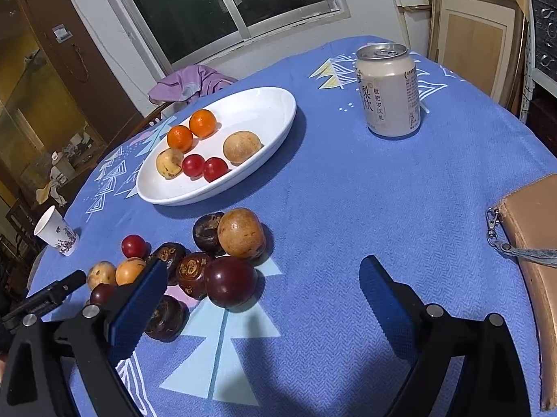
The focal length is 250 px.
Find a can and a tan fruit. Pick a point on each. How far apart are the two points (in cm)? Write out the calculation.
Can: pixel (389, 89), depth ≈ 19.8 cm
Tan fruit: pixel (241, 233), depth ≈ 18.5 cm
Difference in the image plane ≈ 18.3 cm
Depth difference = 19.8 - 18.5 = 1.3 cm
Distance = √(difference in the image plane² + depth difference²) = √(18.3² + 1.3²) = 18.3 cm
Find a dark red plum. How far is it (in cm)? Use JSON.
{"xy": [229, 281], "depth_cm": 16.4}
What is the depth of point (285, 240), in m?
0.208
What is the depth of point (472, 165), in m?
0.166
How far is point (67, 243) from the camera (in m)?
0.358
